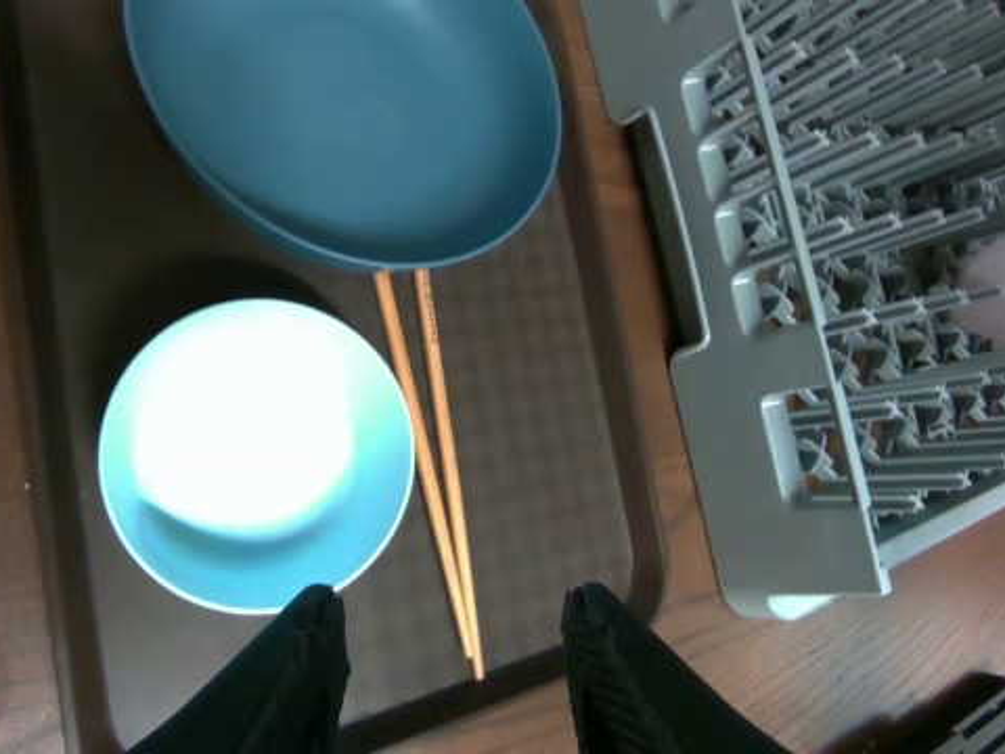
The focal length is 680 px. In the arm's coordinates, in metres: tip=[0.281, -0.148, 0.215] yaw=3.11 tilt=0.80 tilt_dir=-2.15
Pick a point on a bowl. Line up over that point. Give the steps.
Bowl: at (256, 430)
Spot straight below the gripper: (203, 549)
Gap right in the picture: about 0.019 m
Gap up in the picture: about 0.051 m
Picture right, in the arm's axes = (cos(yaw), sin(yaw)) = (cos(3.11), sin(3.11)) = (-1.000, 0.032)
Picture up, in the arm's axes = (-sin(yaw), cos(yaw)) = (-0.032, -1.000)
Move = gap right * picture right + gap up * picture up = 0.019 * (-1.000, 0.032) + 0.051 * (-0.032, -1.000) = (-0.021, -0.050) m
Target = tip + move = (0.281, -0.148) + (-0.021, -0.050) = (0.260, -0.198) m
Distance to move = sqrt((-0.021)^2 + (-0.050)^2) = 0.054 m
Lined up before moving (within 0.02 m)? 0.054 >= 0.02, so no
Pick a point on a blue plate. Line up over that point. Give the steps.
Blue plate: at (356, 114)
Spot straight below the gripper: (203, 549)
Gap right in the picture: about 0.057 m
Gap up in the picture: about 0.216 m
Picture right, in the arm's axes = (cos(yaw), sin(yaw)) = (cos(3.11), sin(3.11)) = (-1.000, 0.032)
Picture up, in the arm's axes = (-sin(yaw), cos(yaw)) = (-0.032, -1.000)
Move = gap right * picture right + gap up * picture up = 0.057 * (-1.000, 0.032) + 0.216 * (-0.032, -1.000) = (-0.064, -0.214) m
Target = tip + move = (0.281, -0.148) + (-0.064, -0.214) = (0.217, -0.362) m
Distance to move = sqrt((-0.064)^2 + (-0.214)^2) = 0.223 m
Lined up before moving (within 0.02 m)? 0.223 >= 0.02, so no
